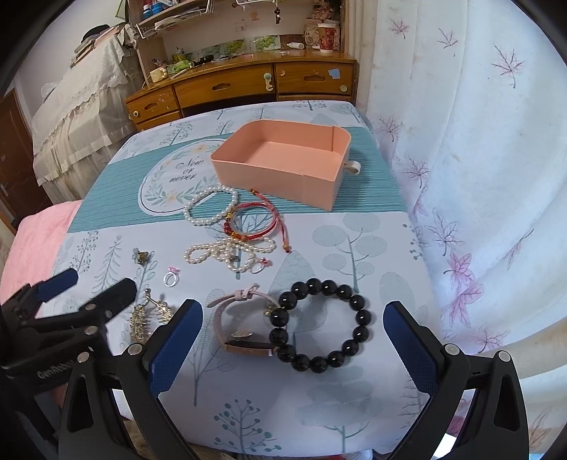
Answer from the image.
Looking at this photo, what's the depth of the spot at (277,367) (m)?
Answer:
The depth is 0.171 m.
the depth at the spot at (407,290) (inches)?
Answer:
7.9 in from the camera.
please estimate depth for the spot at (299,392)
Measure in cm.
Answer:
It's 15.7 cm away.
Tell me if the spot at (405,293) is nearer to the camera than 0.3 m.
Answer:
yes
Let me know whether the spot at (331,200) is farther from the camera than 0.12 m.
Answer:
yes
